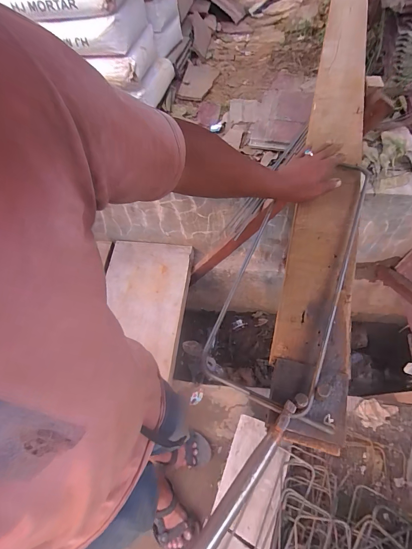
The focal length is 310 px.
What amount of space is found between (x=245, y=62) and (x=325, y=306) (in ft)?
5.562

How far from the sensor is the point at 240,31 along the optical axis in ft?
5.863

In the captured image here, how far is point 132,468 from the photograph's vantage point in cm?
53.1

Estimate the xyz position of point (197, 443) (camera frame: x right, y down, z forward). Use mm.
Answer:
(-28, 637, 1193)

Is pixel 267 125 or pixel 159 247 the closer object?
pixel 267 125

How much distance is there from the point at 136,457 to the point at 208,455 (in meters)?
0.732

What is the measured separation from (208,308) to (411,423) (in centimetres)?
114.4

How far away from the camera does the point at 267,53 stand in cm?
162.9

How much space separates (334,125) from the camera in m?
0.682

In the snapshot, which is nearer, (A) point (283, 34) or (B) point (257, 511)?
(B) point (257, 511)

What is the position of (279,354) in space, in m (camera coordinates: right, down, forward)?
(0.109, 0.116, 0.456)

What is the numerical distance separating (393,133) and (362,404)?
3.417ft

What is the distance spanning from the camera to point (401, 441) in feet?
3.572

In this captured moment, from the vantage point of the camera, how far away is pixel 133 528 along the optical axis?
29.73 inches

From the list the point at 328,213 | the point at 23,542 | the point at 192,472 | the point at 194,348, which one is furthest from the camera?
the point at 194,348

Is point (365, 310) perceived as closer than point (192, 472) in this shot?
No

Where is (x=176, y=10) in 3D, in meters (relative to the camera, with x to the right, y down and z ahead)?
(-0.138, -1.273, 1.432)

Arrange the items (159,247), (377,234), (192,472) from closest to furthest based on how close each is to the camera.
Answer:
(192,472), (377,234), (159,247)

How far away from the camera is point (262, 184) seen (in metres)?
0.484

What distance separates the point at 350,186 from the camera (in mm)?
583

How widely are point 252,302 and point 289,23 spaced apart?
1.622m

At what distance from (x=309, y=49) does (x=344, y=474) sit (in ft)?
6.572

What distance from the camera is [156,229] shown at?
146.5 centimetres
